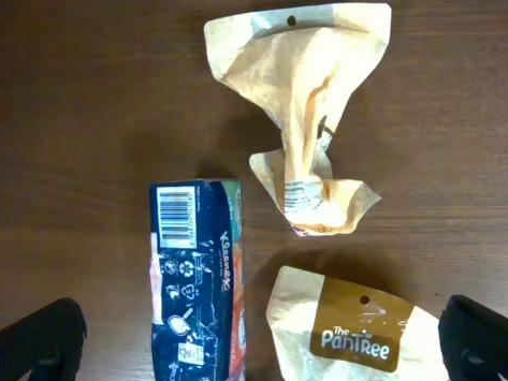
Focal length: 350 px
Query: Check whether the end effector's approach axis comes within 0.03 meters of the pale packet located at (x=294, y=55).
A. Yes
B. No
Result: B
Query: Report the horizontal and vertical correction that brings the gripper in line with the beige bag located at (x=356, y=337).
A. 0.067 meters to the left; 0.152 meters up
B. 0.067 meters to the left; 0.152 meters down
C. 0.067 meters to the right; 0.152 meters down
D. 0.067 meters to the right; 0.152 meters up
Result: C
Query: would 0.1 meters of forward travel leave the gripper short of the pale packet located at (x=294, y=55)
A. No
B. Yes
Result: B
Query: In the approach direction, what's the distance between the fingertips and the beige bag located at (x=356, y=337)?
A. 0.127 meters
B. 0.064 meters
Result: A
